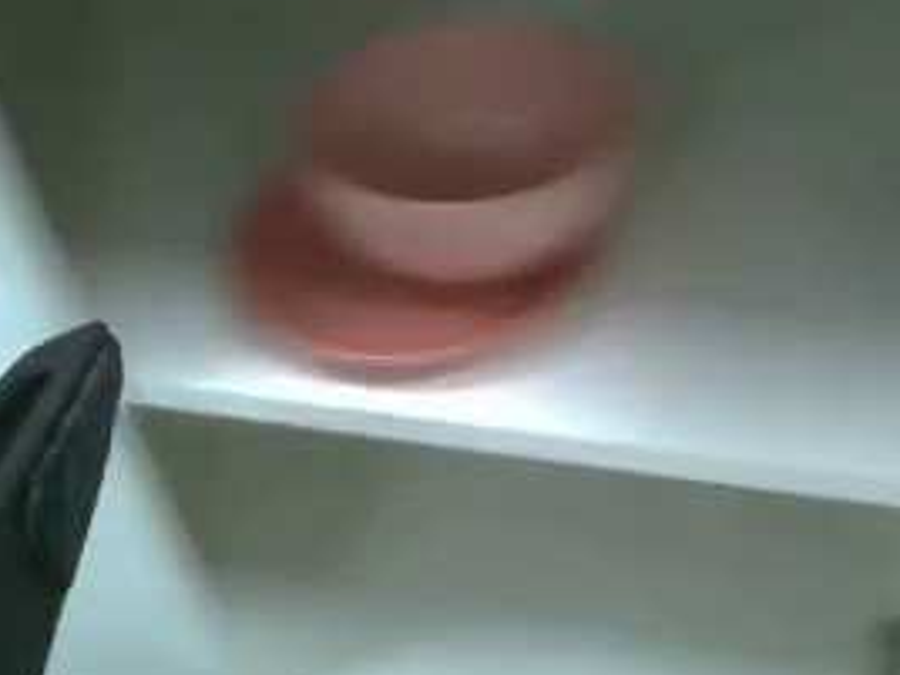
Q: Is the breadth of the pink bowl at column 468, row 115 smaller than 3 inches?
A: No
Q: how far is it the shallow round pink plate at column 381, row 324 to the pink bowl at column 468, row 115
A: About 4.3 inches
